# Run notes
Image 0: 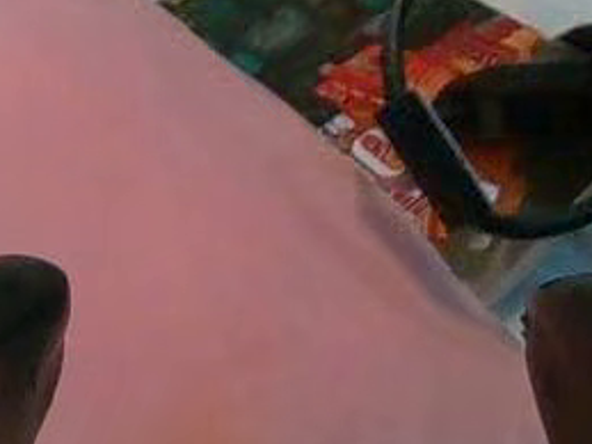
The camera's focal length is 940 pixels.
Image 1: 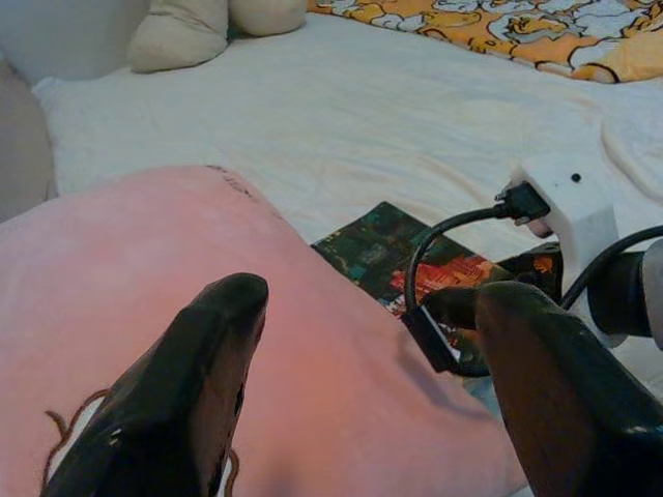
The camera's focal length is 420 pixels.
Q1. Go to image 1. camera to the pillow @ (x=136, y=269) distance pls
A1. 9.6 inches

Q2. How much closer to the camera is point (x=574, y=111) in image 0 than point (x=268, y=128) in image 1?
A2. 16.2 inches

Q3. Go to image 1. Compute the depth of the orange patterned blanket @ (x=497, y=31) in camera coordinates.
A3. 34.7 inches

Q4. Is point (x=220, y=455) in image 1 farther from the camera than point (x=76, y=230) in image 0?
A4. no

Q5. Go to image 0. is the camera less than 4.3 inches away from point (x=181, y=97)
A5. no

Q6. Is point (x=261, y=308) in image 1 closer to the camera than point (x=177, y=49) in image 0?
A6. yes

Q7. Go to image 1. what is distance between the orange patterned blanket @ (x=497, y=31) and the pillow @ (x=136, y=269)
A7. 36.0 inches

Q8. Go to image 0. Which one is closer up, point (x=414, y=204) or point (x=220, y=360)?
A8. point (x=220, y=360)

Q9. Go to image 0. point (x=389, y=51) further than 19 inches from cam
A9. no

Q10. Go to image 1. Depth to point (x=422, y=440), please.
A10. 7.9 inches

